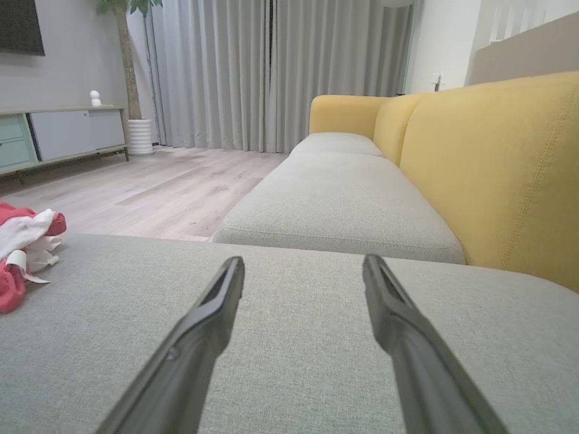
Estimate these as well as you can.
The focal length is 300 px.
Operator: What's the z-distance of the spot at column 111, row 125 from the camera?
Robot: Maybe 2.71 m.
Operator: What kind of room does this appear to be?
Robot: A living room
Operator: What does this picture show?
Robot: A gripper's two dark fingers reach over a grey sofa seat with a yellow backrest in a room with grey curtains.
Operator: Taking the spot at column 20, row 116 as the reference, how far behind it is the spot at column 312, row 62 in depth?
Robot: 1.52 m, approximately.
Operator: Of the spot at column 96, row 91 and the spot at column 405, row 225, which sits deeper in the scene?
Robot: My answer is the spot at column 96, row 91.
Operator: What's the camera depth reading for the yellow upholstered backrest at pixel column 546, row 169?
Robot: It's about 0.48 m away.
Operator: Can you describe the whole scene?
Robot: Two dark gripper fingers extend over the grey cushions of a long sofa with a yellow backrest, and a crumpled red and white item lies at the left. Beyond it is a light wood floor with a low cabinet along the left wall and a plant in a white pot. Long grey curtains hang across the back of the room.
